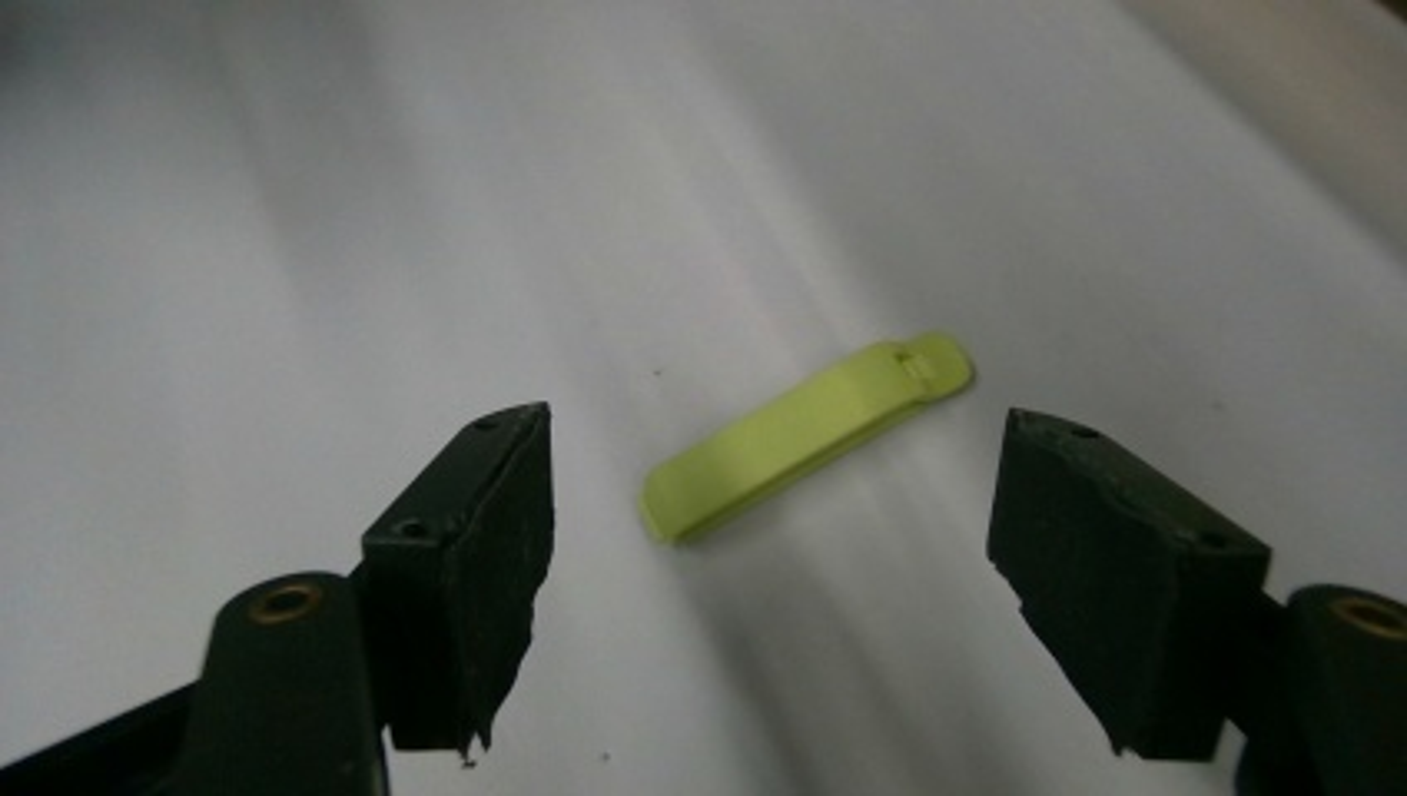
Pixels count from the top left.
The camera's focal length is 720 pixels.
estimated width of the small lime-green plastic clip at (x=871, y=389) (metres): 0.014
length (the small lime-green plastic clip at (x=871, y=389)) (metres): 0.068
